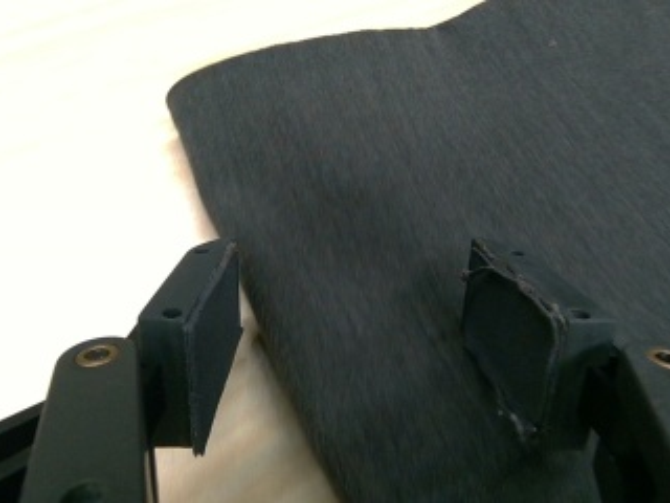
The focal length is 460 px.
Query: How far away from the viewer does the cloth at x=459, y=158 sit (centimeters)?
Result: 13.1cm
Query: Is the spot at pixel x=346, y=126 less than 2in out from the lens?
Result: nope
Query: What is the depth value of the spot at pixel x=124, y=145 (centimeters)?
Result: 13.4cm
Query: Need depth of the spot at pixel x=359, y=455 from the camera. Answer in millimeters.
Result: 84mm
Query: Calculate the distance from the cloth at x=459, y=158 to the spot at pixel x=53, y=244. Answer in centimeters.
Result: 11.4cm
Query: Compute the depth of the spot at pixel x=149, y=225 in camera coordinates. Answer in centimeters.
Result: 12.3cm
